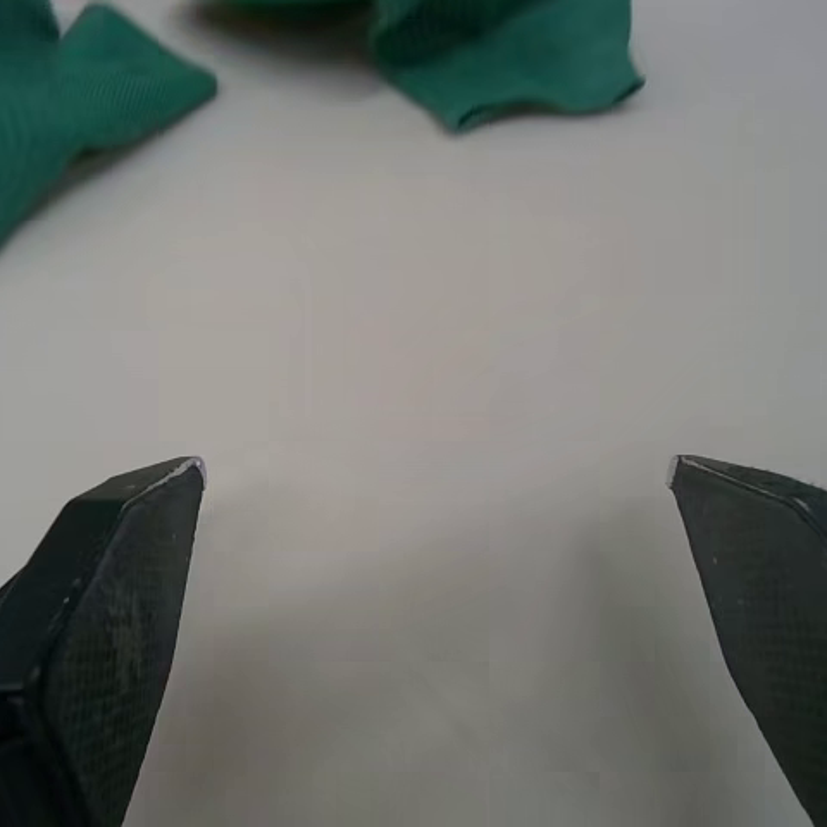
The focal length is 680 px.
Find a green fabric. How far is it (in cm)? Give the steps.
Location: (476, 61)
Edges: (379, 65), (633, 65)
Size in pixels = 633 - 379 = 254 px
Actual size: about 8.1 cm
Depth = focal length * actual size / size in pixels = 680 * 8.1 / 254 = 21.7 cm
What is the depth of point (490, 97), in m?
0.21
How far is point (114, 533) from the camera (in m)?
0.07
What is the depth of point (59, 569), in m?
0.06
